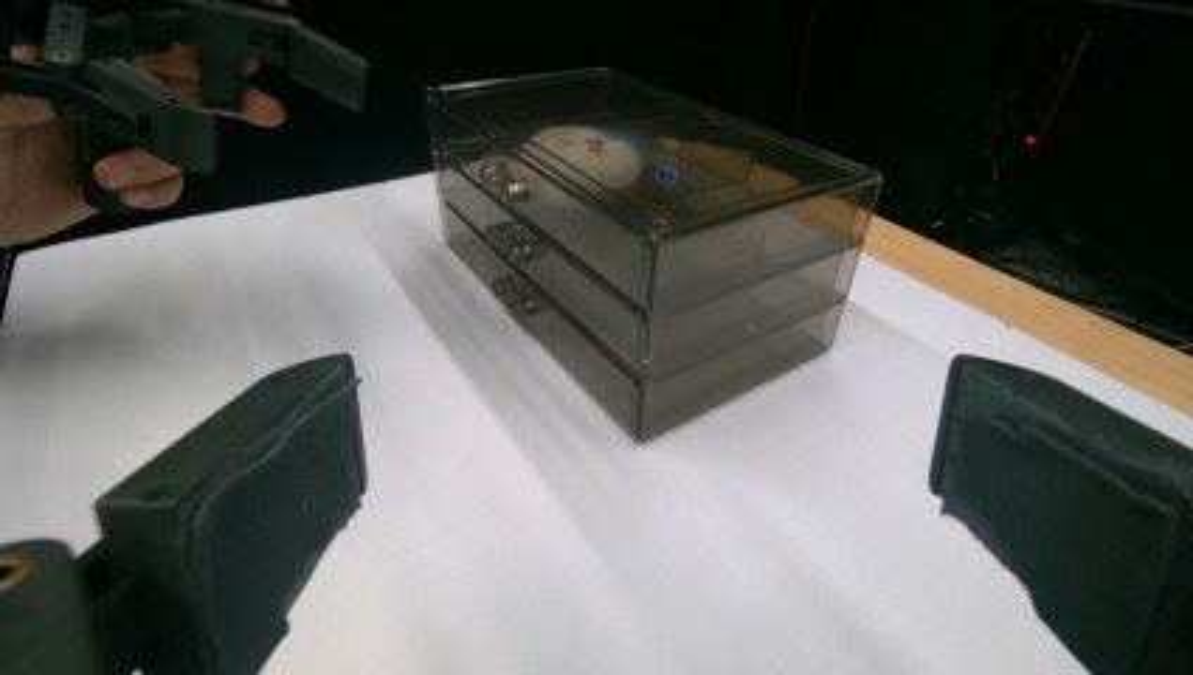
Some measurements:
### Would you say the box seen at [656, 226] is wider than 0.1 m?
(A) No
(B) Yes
(B)

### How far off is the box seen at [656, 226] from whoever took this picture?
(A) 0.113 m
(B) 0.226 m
(B)

